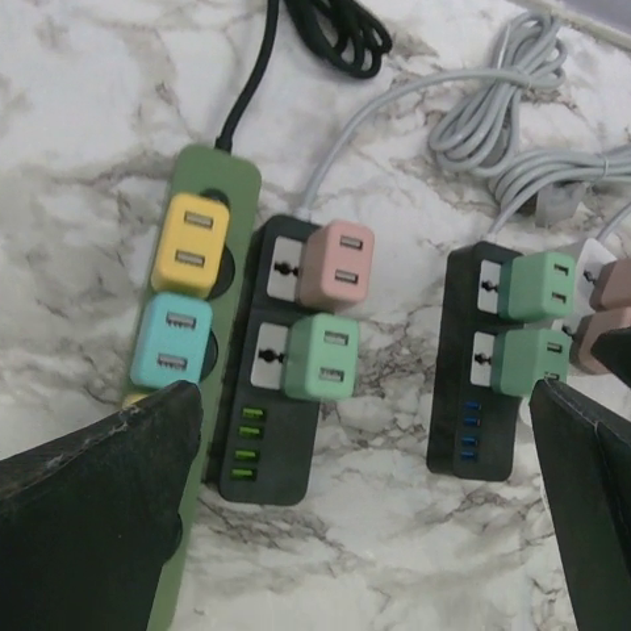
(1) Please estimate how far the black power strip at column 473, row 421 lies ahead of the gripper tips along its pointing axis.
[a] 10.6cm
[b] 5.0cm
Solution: [a]
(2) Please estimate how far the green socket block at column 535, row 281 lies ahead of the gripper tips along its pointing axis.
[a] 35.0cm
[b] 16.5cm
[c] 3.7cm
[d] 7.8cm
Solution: [b]
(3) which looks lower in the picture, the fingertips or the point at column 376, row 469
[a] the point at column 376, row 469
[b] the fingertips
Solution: [a]
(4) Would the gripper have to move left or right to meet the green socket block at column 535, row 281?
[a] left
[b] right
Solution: [b]
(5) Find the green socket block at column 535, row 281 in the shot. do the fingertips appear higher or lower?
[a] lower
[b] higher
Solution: [a]
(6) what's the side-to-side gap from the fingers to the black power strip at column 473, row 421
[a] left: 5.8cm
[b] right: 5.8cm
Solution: [b]
